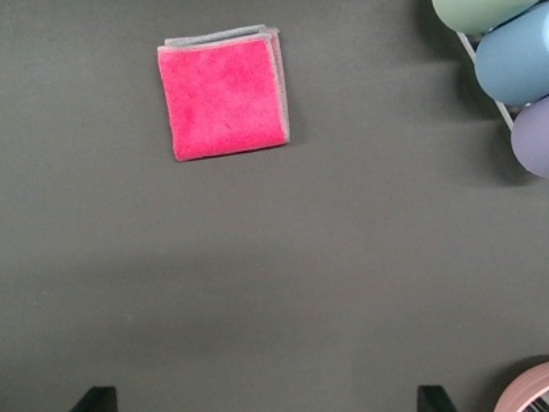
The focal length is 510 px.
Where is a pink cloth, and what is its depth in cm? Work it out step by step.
Location: (222, 77)
Edge pixels: (216, 34), (234, 152)
Apparent span = √((234 − 216)² + (152 − 34)²) = 119 px
True span ≈ 12.2 cm
Depth = focal length × true span / apparent span = 510 × 12.2 / 119 = 52.3 cm
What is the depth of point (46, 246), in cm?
58.0
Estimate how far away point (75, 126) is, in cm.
55.0
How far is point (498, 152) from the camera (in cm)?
54.9
